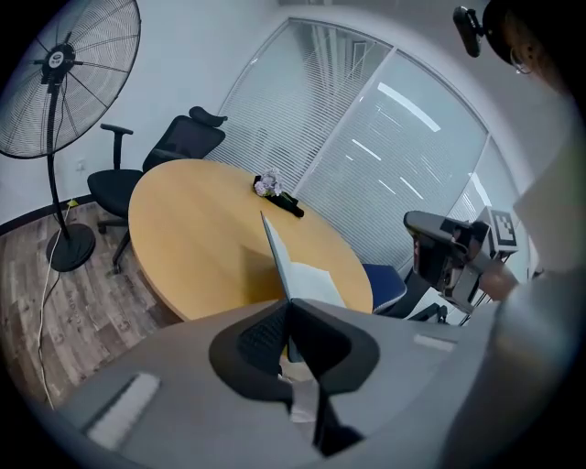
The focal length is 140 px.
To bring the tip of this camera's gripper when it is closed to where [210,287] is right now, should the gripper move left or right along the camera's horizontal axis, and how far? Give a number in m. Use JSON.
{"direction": "left", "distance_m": 0.125}

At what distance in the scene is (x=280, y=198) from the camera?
2.219ft

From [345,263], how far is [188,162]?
2.665 feet

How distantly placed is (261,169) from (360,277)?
104.9cm

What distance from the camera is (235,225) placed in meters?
0.341

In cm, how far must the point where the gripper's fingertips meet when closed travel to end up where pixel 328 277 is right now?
30.5

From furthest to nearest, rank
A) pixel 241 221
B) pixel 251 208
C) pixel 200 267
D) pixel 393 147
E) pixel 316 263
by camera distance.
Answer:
pixel 393 147 → pixel 251 208 → pixel 316 263 → pixel 241 221 → pixel 200 267

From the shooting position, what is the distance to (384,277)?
765 mm

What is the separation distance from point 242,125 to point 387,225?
1.491 meters

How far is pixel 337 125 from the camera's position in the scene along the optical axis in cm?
82.3

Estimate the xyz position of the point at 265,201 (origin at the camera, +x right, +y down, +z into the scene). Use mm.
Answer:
(-105, -131, 607)

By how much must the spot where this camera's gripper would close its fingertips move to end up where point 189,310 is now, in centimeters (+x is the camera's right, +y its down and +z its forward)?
(-13.2, 4.8, 2.5)

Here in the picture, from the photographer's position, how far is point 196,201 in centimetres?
32.3

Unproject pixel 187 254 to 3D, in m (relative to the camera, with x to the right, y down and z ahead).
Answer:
(-0.168, 0.040, 0.198)

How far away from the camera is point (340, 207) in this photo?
1.003 m

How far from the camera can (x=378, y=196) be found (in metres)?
0.897

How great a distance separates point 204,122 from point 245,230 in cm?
113.6

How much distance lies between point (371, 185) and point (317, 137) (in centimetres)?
53.1

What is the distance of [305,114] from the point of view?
86.8 cm

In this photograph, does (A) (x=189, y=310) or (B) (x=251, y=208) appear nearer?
(A) (x=189, y=310)

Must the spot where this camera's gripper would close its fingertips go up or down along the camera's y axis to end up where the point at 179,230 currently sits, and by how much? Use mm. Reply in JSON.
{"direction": "up", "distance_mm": 53}

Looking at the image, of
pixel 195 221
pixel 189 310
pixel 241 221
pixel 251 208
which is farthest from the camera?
pixel 251 208

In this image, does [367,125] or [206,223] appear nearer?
[206,223]

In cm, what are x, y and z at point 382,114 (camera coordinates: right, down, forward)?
(68.6, -84.3, 70.9)

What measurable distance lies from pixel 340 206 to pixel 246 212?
2.584 ft

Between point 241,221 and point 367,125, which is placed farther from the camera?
point 367,125

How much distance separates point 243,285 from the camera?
219mm
